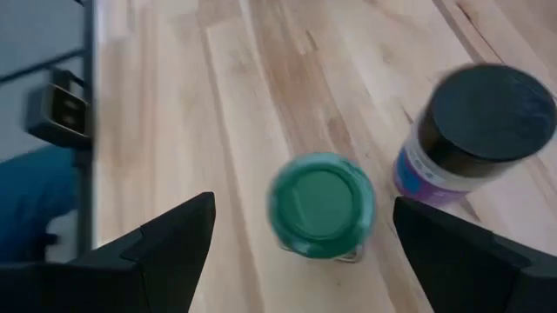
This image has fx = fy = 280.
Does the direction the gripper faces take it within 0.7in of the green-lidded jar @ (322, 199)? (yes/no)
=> Yes.
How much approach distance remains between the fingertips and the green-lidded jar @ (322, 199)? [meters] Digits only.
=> 0.008
